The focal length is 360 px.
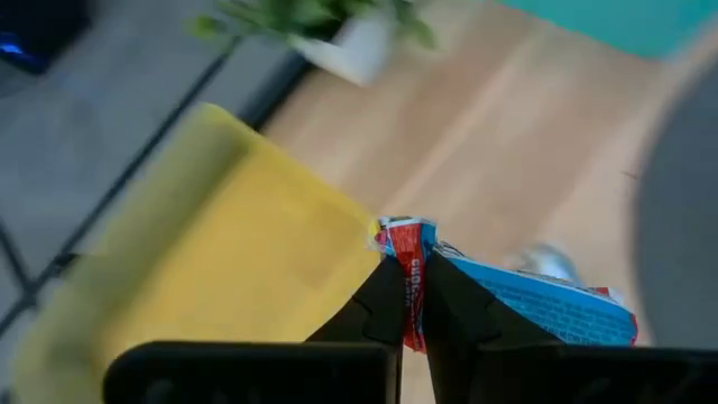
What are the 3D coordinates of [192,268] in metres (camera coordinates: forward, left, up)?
(0.318, 0.150, -0.056)

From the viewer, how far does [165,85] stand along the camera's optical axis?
5.480 ft

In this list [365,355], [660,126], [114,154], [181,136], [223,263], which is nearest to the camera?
[365,355]

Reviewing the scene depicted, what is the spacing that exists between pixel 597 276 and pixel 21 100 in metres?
2.80

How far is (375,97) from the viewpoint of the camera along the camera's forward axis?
1.031ft

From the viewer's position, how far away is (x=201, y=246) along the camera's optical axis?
12.74 inches

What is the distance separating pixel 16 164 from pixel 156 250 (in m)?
2.25

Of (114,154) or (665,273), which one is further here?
(114,154)

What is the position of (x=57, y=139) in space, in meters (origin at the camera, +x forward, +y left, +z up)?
(1.812, 1.537, 0.332)

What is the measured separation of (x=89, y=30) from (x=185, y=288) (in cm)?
243.6

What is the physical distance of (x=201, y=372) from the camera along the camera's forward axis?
0.04 m

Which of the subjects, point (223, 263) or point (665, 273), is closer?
point (665, 273)

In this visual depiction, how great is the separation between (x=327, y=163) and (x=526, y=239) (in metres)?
0.17

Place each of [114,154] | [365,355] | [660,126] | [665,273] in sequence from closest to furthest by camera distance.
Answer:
[365,355] < [665,273] < [660,126] < [114,154]

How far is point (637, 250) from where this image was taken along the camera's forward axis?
0.22 meters

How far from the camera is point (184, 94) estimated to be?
160.8 centimetres

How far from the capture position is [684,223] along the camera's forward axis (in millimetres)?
216

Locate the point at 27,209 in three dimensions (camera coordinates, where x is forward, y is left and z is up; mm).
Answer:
(1726, 1609, -18)

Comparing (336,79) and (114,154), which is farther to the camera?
(114,154)

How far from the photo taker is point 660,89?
0.24 meters

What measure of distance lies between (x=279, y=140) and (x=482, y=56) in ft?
0.61

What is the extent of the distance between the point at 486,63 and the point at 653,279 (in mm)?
191

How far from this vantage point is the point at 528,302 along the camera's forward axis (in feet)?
0.35
